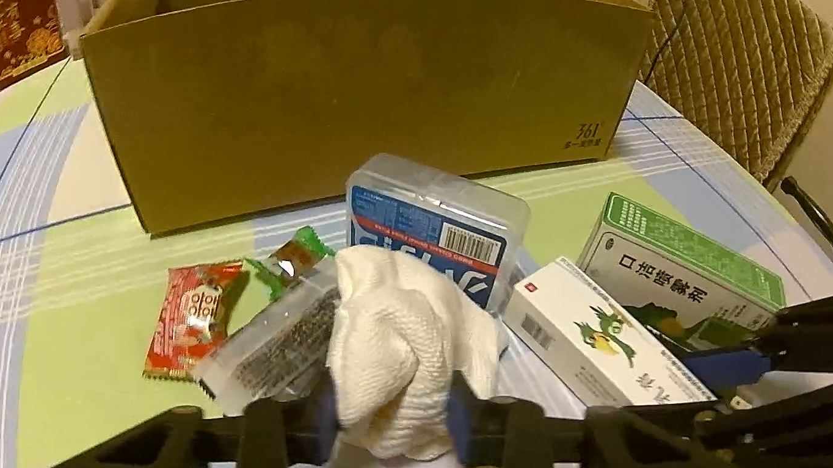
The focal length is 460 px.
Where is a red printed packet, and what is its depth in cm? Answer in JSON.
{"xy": [192, 324], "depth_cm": 19.7}
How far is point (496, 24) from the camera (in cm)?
21.2
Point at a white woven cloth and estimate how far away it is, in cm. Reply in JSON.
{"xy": [406, 326], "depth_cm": 13.9}
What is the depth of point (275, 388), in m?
0.173
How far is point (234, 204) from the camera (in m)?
0.250
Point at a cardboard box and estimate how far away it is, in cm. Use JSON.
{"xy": [256, 68], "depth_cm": 19.1}
